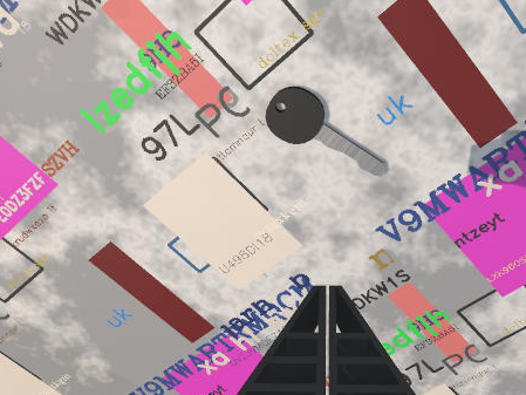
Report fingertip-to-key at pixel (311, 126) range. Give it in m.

From the end effector fingertips to the key at pixel (311, 126) it is 0.081 meters.

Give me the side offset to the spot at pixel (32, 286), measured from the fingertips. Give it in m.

Taken left-right from the claw, the spot at pixel (32, 286) is located 0.146 meters left.

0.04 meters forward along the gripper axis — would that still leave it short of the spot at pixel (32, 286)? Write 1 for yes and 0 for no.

1

